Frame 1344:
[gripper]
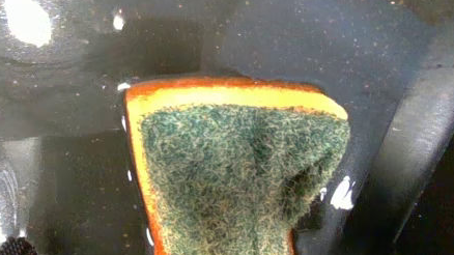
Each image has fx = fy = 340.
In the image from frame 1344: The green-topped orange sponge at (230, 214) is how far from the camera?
3.2 inches

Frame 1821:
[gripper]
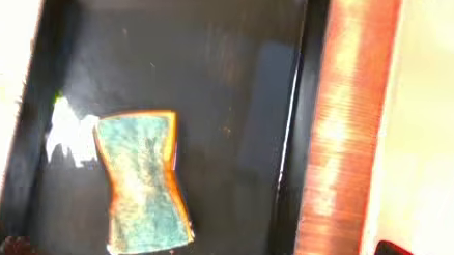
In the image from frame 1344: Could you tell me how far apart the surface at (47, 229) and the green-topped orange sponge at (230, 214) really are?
2.3 inches

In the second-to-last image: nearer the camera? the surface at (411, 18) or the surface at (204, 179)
the surface at (204, 179)

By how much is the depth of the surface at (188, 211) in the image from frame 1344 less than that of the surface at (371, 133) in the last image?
7.4 inches

